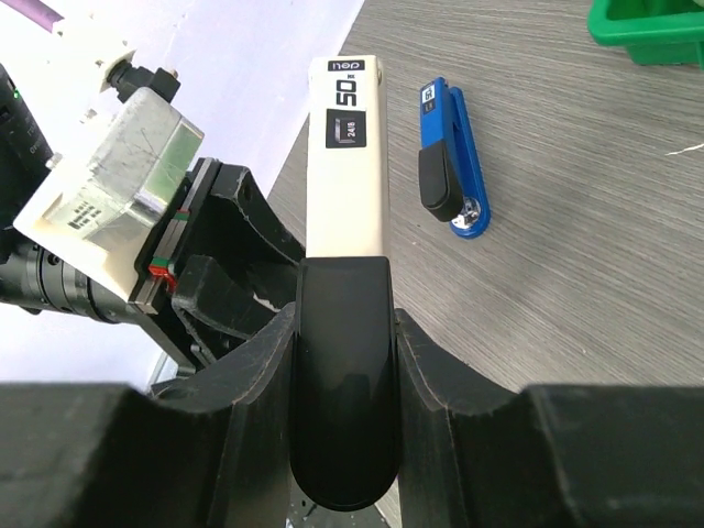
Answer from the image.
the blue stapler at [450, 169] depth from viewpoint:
34.1 centimetres
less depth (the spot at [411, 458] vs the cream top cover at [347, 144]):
the spot at [411, 458]
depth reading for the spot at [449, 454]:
6.3 centimetres
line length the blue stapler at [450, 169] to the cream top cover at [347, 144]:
22.4 centimetres
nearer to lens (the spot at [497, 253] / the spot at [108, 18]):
the spot at [497, 253]
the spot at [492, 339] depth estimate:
34.6 centimetres
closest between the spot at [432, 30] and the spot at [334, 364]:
the spot at [334, 364]
